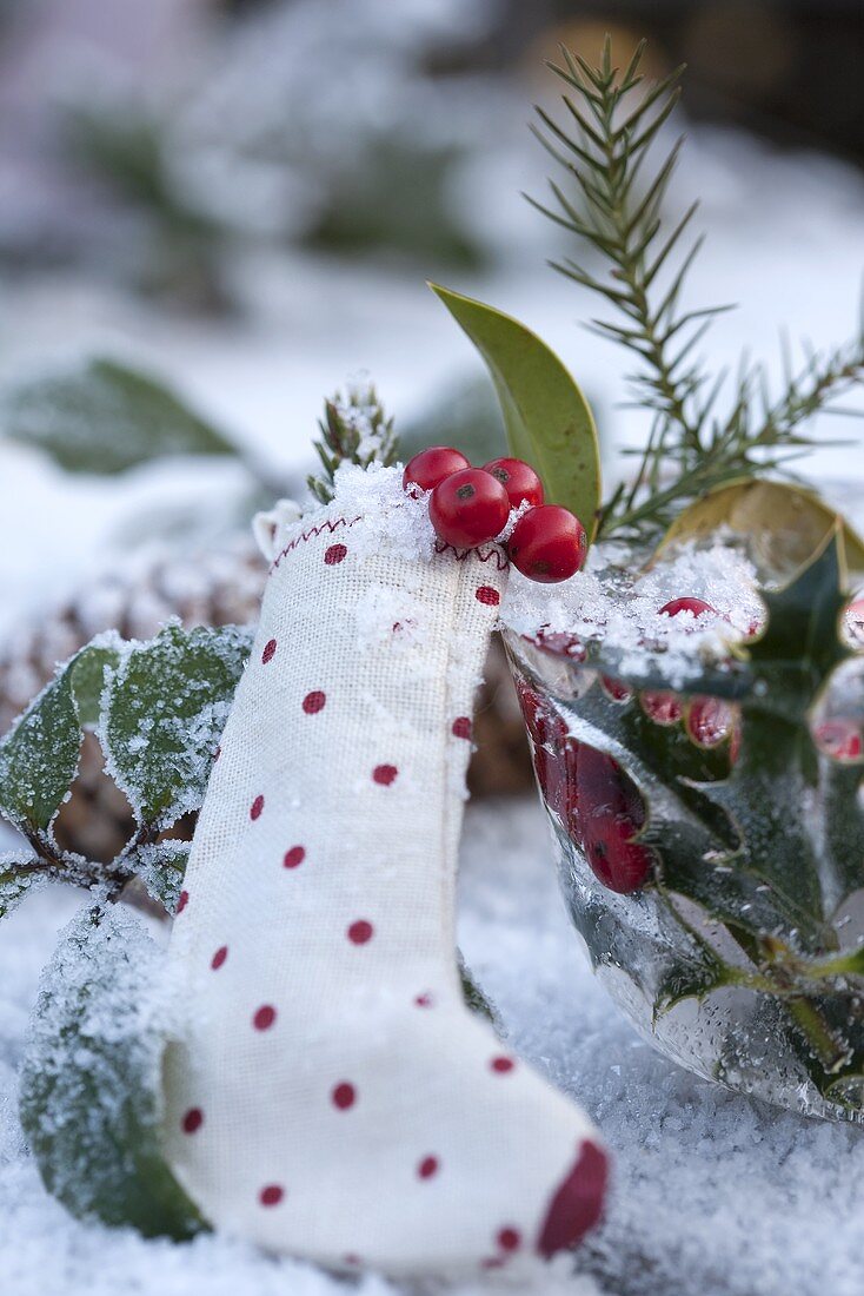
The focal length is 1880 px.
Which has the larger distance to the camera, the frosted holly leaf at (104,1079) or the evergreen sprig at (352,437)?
Between the frosted holly leaf at (104,1079) and the evergreen sprig at (352,437), the object deeper in the scene is the evergreen sprig.
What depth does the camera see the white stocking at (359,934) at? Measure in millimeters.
The z-distance from the camera to the white stocking at (359,934) is 228 mm.
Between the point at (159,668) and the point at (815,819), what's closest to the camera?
Depth-wise, of the point at (159,668) and the point at (815,819), the nearer is the point at (815,819).
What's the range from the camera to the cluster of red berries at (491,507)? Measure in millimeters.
The camera depth at the cluster of red berries at (491,507) is 243 mm.
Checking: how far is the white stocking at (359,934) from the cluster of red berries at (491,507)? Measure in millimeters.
The white stocking at (359,934) and the cluster of red berries at (491,507) are 58 mm apart.
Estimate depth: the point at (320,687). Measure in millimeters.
The depth of the point at (320,687) is 245 mm.
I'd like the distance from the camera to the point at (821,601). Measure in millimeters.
Judging by eye, the point at (821,601) is 220 mm from the camera.
